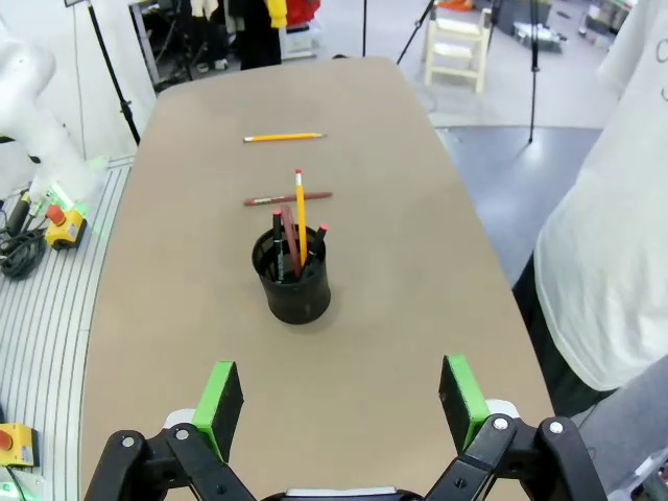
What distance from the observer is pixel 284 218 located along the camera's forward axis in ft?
1.367

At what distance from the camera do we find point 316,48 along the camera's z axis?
2804mm

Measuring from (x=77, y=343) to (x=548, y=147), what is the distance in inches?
99.46

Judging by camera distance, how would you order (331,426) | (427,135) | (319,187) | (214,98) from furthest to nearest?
(214,98) → (427,135) → (319,187) → (331,426)

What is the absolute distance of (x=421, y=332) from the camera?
18.06 inches

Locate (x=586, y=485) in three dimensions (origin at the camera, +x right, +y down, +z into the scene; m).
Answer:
(0.060, 0.053, 0.064)

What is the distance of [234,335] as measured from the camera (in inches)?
18.33

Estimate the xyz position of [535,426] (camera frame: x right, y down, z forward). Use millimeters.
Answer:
(240, 196, 378)

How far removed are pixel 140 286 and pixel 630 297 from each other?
0.696 metres

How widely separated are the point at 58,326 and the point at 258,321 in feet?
1.597

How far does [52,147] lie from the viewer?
2.199 ft

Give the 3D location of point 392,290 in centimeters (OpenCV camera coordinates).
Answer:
(7.7, 3.8, 49.4)

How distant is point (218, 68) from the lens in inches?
100.81

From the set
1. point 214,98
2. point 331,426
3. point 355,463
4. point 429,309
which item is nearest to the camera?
point 355,463

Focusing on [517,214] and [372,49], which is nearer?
[517,214]

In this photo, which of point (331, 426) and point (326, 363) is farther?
point (326, 363)

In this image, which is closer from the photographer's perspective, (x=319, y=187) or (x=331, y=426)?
(x=331, y=426)

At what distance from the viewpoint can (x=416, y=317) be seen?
0.471 m

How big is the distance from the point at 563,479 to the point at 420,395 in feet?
1.189

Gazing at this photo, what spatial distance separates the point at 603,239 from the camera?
43.3cm

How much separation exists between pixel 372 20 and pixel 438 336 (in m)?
3.695

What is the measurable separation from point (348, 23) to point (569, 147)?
233.8cm

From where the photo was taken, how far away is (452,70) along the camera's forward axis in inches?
93.65
